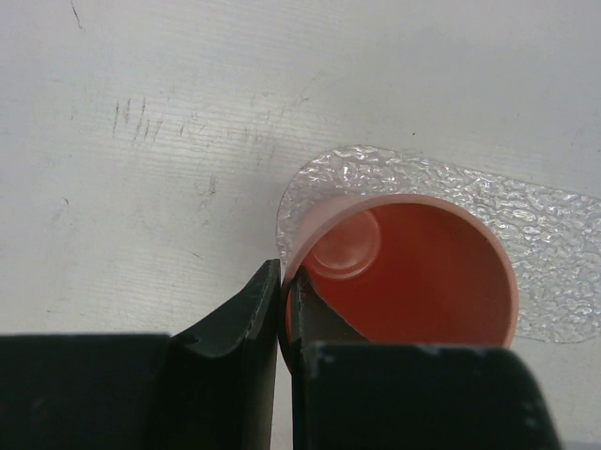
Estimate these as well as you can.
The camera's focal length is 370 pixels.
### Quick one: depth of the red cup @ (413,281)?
Close to 18.7 centimetres.

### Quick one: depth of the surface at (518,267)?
Close to 28.1 centimetres.

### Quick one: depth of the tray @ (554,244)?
Close to 28.0 centimetres.

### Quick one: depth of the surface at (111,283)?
Close to 25.5 centimetres.

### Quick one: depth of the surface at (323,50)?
Close to 24.1 centimetres.

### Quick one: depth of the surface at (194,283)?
Close to 26.1 centimetres.

